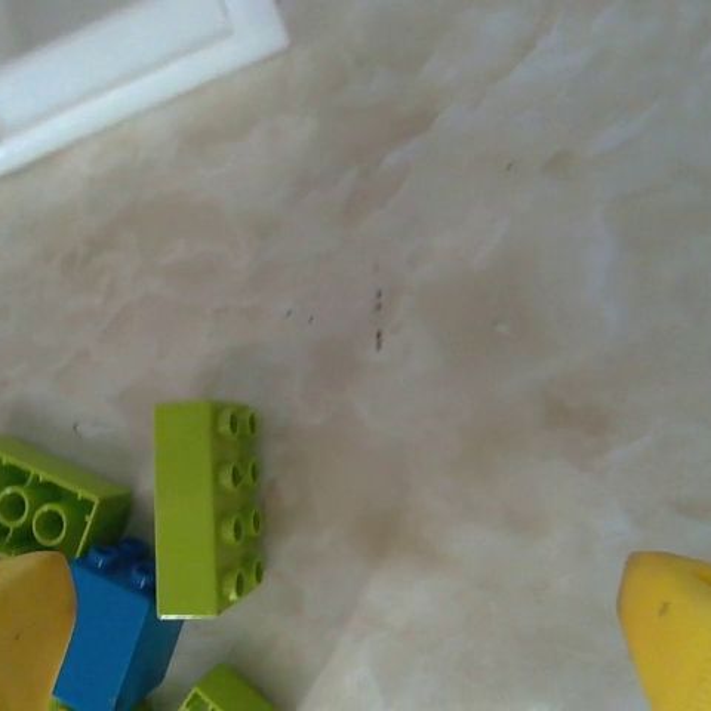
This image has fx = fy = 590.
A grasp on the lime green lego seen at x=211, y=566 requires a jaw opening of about 1.3 inches.
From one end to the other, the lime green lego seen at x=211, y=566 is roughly 2.4 inches.
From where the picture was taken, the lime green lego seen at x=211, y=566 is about 6.6 inches away.
